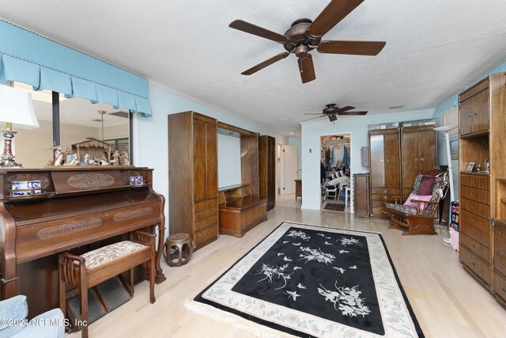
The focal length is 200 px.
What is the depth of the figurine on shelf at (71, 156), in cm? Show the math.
Edges: (70, 148), (70, 165)
True span ≈ 17.9 cm
Apparent span = 165 − 148 = 17 px
Distance = focal length × true span / apparent span = 200 × 17.9 / 17 = 210.6 cm
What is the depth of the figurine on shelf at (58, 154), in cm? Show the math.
Edges: (58, 146), (58, 165)
True span ≈ 19.0 cm
Apparent span = 165 − 146 = 19 px
Distance = focal length × true span / apparent span = 200 × 19.0 / 19 = 200.0 cm
